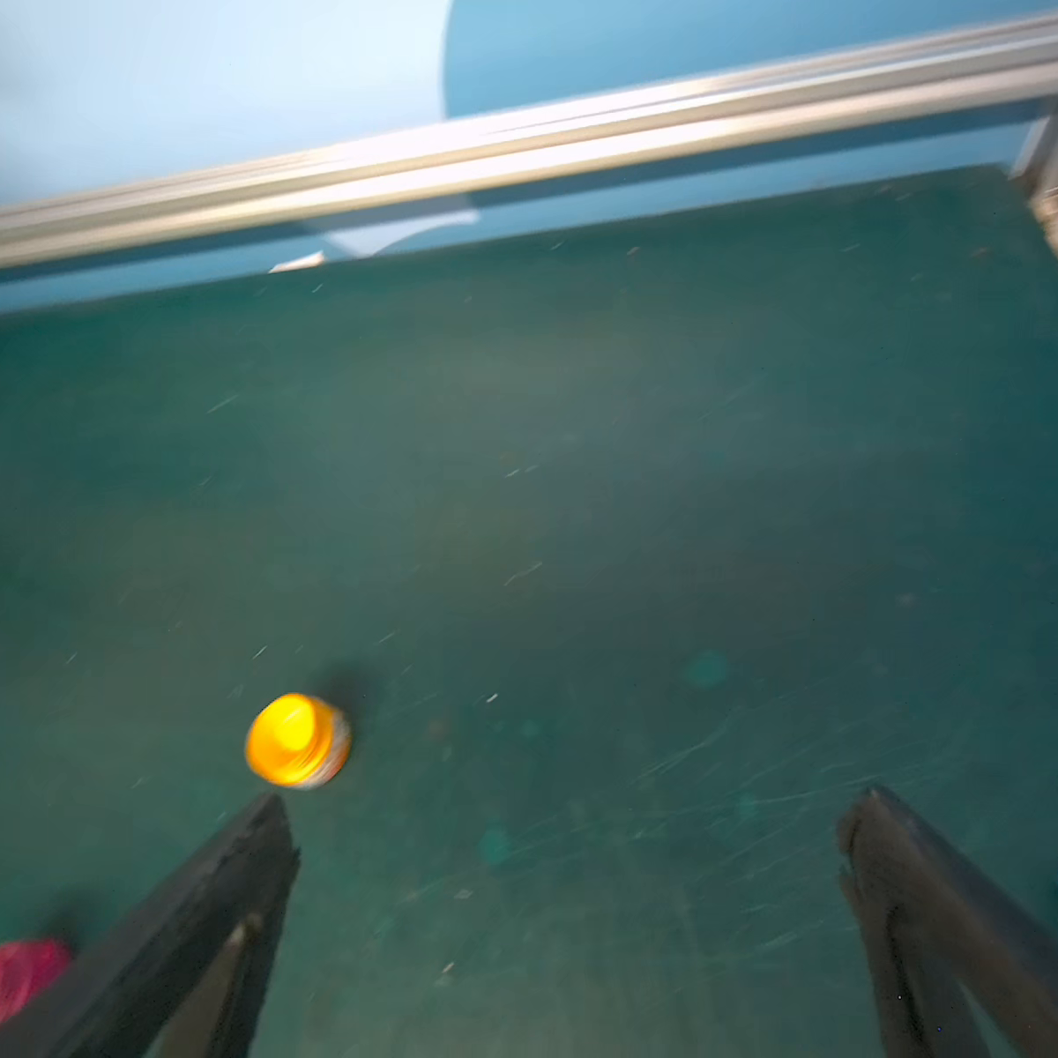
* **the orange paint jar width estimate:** 46 mm
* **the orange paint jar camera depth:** 267 mm
